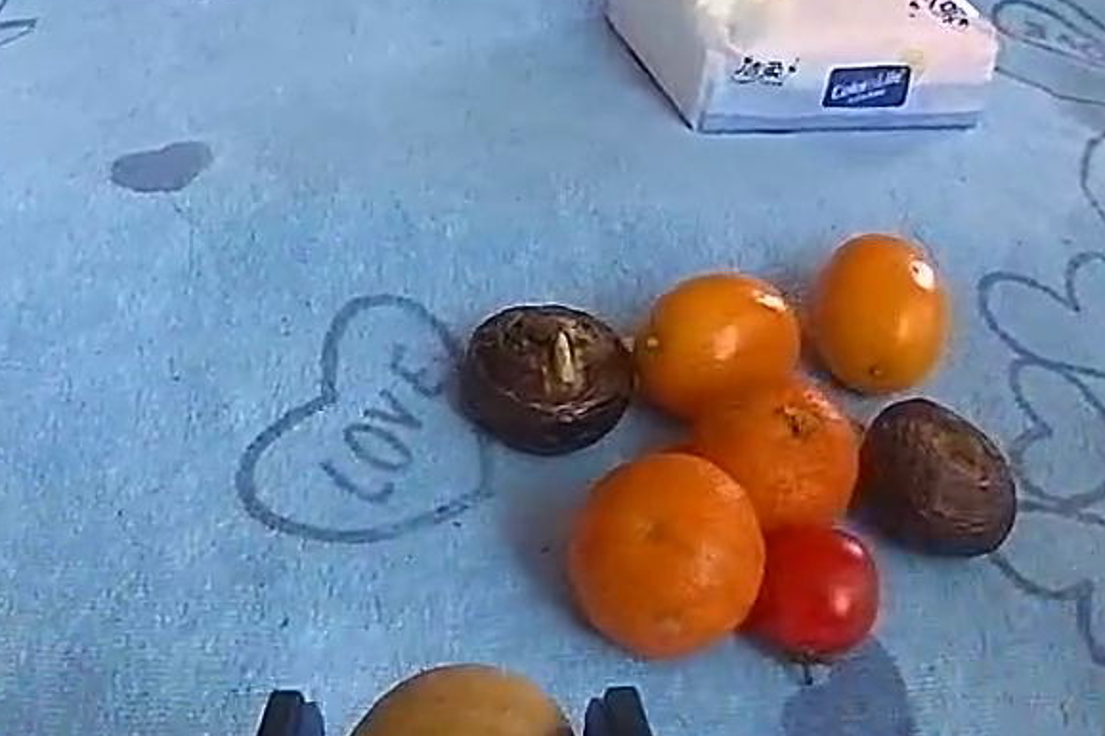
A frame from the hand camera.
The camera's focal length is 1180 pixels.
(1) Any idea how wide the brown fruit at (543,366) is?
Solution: 4.0cm
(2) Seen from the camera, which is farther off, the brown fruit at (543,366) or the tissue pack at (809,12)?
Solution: The tissue pack
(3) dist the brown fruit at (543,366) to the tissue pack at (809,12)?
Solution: 19.4cm
